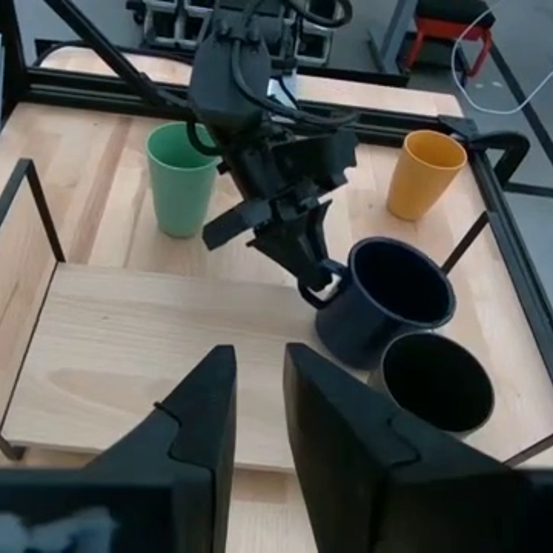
gripper lateral delta to the dark mug seen at (400, 284): Right by 17 cm
the handle seen at (338, 269) depth: 45 cm
the handle seen at (338, 269) left-right relation to gripper: Right
fingertips to the dark mug seen at (400, 284) along approach axis: 35 cm
